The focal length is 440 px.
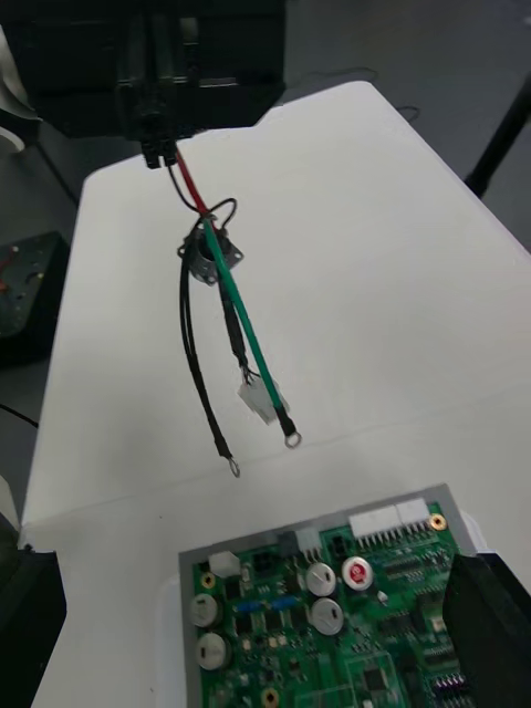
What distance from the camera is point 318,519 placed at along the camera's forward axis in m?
0.29

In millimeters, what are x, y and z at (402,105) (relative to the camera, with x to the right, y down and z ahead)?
(785, -1374, 2370)

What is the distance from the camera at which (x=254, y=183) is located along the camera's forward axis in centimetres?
86.6

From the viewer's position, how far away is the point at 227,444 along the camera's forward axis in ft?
1.71

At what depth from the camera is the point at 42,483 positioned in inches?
21.93

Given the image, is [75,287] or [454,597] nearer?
[454,597]

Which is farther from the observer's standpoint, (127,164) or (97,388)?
(127,164)

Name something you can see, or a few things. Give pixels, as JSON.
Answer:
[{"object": "small white connector", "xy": [263, 399]}, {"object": "round metal socket", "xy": [205, 258]}]

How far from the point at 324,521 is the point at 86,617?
0.31m

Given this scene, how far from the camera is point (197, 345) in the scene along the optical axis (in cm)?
63.6

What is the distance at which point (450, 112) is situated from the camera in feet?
7.25

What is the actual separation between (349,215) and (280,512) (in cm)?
50.2

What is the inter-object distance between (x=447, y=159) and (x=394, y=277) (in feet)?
5.60

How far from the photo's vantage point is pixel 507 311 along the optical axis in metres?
0.54

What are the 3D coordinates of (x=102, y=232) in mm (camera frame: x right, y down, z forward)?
(-326, -255, 900)

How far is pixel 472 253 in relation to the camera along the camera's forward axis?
0.61m

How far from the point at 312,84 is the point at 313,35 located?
2.832 ft
